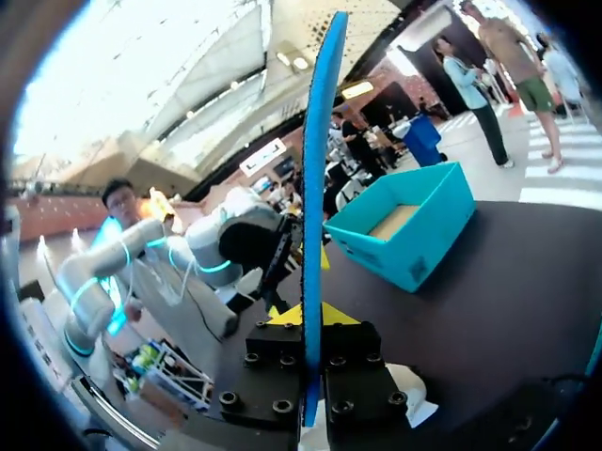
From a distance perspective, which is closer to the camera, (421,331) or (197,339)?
(421,331)

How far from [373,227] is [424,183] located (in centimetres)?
26.4

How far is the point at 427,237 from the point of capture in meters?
0.347

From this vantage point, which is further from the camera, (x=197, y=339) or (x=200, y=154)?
(x=200, y=154)

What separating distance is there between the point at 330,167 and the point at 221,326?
11.854ft

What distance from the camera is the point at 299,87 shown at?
18.148 ft

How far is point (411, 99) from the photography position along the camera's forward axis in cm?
476.5

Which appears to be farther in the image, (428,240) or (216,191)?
(216,191)

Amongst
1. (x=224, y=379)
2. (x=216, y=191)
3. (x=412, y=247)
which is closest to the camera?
(x=412, y=247)

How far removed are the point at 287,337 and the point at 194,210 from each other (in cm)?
744.9

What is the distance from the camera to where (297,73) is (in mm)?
5095

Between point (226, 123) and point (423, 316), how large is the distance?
7115mm

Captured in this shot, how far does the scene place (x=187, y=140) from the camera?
4808mm

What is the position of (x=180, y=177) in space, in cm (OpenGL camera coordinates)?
(-464.5, 187.5, -554.4)

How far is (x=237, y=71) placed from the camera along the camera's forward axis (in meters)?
3.927

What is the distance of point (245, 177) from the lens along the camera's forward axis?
690.9 cm

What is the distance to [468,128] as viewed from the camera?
9.486 feet

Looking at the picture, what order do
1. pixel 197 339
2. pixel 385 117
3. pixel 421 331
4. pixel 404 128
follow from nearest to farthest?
pixel 421 331
pixel 197 339
pixel 404 128
pixel 385 117

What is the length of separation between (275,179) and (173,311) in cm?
684.2

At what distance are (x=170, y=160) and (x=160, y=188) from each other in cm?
104.0

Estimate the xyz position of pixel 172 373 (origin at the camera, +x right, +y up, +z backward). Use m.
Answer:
(-1.389, -1.398, -1.174)

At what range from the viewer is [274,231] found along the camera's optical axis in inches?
11.47

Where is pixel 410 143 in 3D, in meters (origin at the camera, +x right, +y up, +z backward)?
(1.485, 1.357, -2.585)
